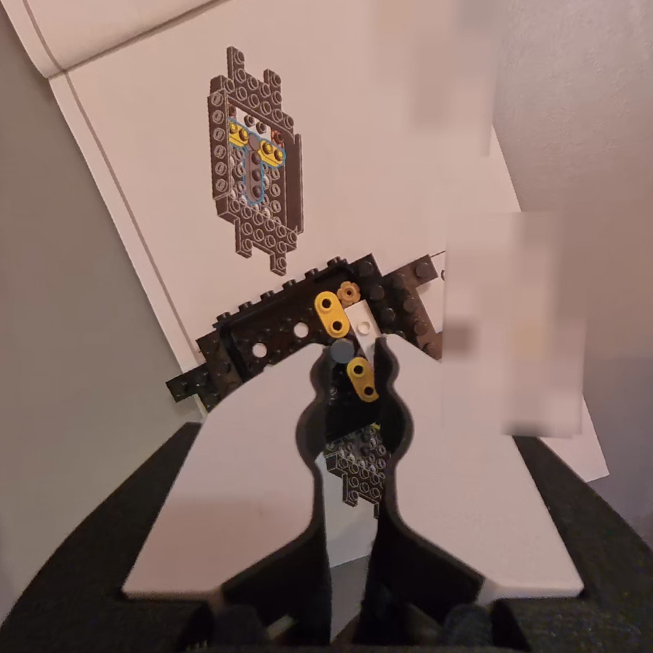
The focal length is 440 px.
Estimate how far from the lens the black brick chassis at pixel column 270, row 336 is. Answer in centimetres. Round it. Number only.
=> 15
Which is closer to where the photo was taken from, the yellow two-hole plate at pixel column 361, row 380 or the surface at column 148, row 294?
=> yellow two-hole plate at pixel column 361, row 380
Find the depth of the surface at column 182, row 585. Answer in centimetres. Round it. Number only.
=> 6
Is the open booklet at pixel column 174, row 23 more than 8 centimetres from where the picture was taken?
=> Yes.
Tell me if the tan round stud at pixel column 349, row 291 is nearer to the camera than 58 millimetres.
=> No.
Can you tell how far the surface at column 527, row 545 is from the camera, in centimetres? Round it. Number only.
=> 6
